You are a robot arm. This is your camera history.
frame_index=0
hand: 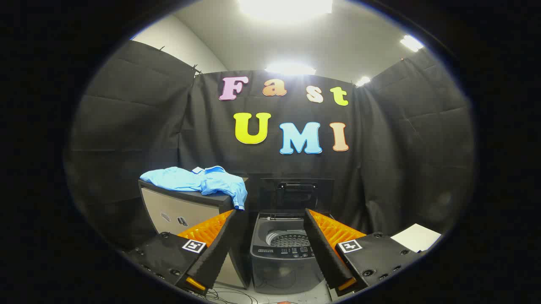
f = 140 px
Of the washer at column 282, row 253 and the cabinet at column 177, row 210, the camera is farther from the washer.
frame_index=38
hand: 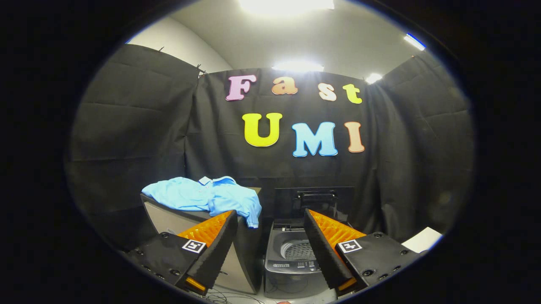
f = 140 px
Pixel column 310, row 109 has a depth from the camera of 103 cm.
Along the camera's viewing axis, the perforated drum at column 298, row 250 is 49 cm out.
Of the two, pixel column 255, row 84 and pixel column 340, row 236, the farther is pixel column 255, row 84.
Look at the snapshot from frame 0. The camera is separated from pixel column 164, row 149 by 82 cm.
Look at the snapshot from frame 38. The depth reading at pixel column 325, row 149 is 101 cm.
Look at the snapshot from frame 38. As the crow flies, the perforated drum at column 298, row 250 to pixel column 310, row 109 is 110 cm.
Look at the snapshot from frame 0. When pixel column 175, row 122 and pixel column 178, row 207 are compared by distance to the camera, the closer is pixel column 178, row 207.
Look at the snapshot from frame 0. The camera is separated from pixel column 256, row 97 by 114 cm.
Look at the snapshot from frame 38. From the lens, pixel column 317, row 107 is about 102 cm away.
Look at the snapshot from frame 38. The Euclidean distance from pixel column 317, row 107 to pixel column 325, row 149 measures 40 cm.
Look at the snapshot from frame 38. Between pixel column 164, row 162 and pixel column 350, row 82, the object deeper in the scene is pixel column 350, row 82.
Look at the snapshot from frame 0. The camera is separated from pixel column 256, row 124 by 114 cm.
